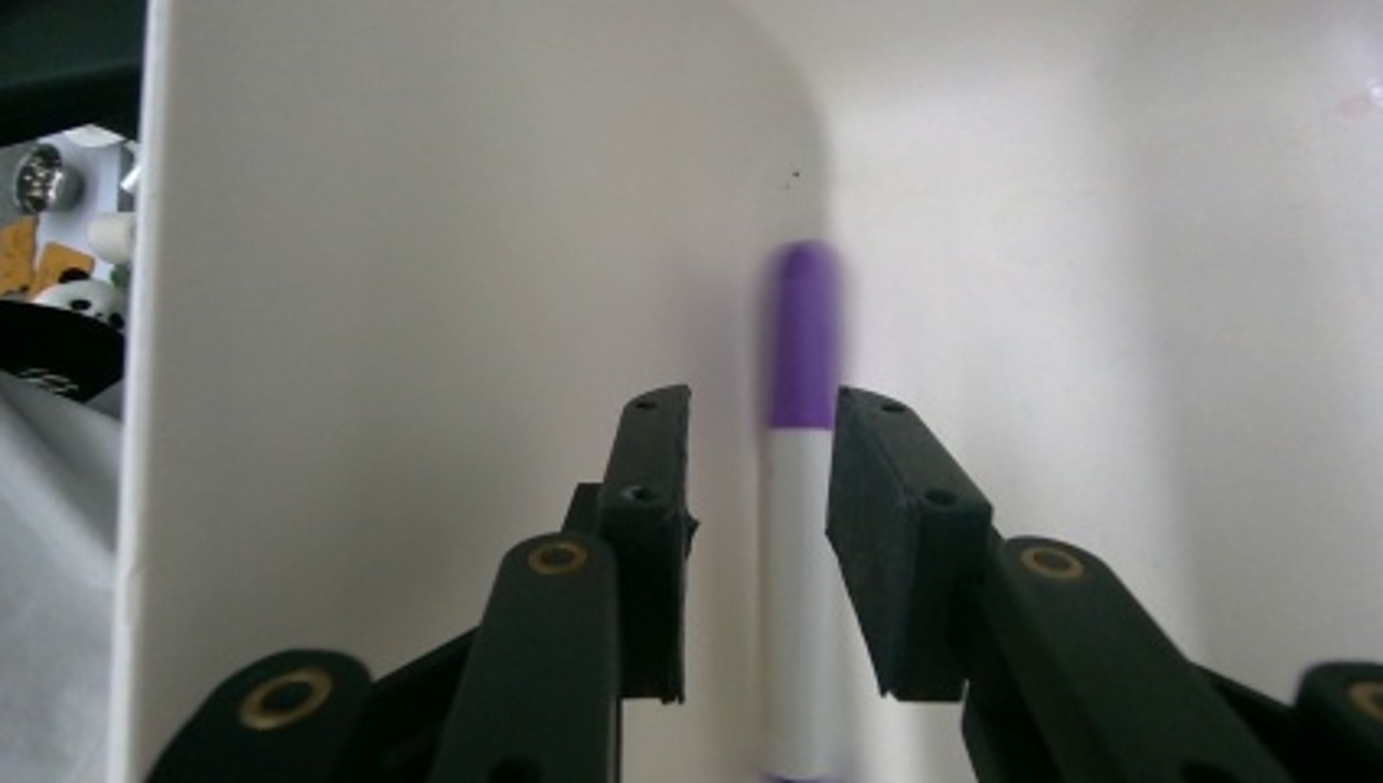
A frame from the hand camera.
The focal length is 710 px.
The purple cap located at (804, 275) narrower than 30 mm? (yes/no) Yes
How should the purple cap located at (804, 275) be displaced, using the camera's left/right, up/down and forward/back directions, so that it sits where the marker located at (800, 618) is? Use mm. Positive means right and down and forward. (-3, 83, -12)
